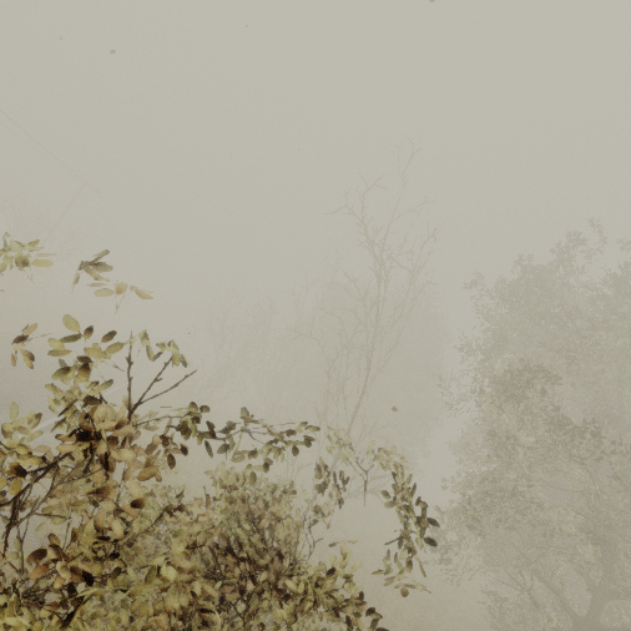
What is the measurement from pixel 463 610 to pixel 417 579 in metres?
2.36

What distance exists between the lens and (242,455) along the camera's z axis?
3.46m

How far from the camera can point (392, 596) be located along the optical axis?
16333mm

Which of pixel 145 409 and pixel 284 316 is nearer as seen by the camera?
pixel 145 409

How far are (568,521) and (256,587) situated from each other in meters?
10.3

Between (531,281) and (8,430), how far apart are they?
1550cm

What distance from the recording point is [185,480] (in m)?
16.1

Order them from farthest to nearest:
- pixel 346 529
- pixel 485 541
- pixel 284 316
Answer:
pixel 284 316, pixel 346 529, pixel 485 541

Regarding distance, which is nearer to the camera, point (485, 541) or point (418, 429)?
point (485, 541)

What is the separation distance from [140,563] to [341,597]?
5.91ft

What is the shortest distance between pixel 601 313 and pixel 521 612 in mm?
11241

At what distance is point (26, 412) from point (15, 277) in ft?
68.6

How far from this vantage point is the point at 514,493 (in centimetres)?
1091

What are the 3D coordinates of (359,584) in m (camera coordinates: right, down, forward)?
(1.68, 10.46, 15.66)

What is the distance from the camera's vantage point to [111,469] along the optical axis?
6.81 ft

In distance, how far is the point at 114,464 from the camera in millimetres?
2160

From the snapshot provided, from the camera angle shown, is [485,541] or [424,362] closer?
[485,541]

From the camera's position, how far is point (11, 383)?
15497mm

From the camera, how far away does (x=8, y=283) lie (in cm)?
3077

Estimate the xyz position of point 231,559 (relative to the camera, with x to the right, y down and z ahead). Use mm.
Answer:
(-732, 2101, 3417)

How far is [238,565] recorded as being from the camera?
11.1 ft

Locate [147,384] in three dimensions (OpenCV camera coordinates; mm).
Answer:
(-13047, 5386, 30387)

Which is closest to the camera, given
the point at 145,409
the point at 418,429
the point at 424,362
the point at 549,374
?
the point at 549,374
